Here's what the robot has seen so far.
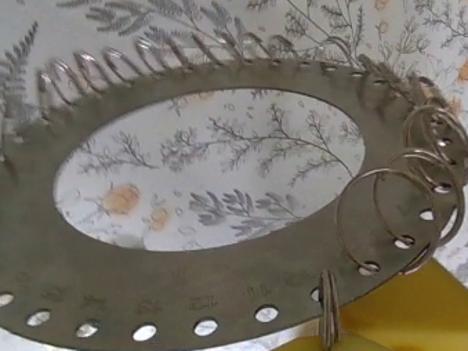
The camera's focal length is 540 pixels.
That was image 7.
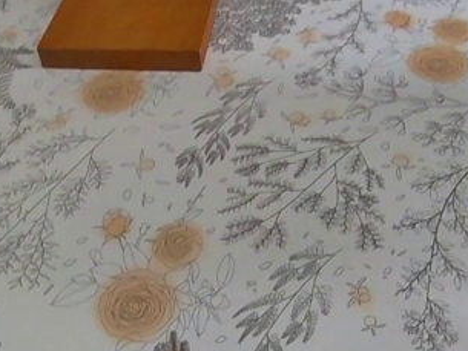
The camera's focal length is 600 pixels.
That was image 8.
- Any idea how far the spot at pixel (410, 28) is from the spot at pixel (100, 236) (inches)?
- approx. 10.6 inches
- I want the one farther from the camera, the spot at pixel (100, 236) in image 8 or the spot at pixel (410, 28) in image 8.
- the spot at pixel (410, 28) in image 8
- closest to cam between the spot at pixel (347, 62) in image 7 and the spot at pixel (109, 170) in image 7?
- the spot at pixel (109, 170) in image 7
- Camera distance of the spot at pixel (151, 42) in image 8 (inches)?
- approx. 16.6 inches
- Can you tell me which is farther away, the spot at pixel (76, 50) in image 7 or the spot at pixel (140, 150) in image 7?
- the spot at pixel (140, 150) in image 7
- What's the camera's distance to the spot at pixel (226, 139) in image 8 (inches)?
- approx. 14.8 inches
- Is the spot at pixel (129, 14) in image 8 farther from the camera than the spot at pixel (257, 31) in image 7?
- yes
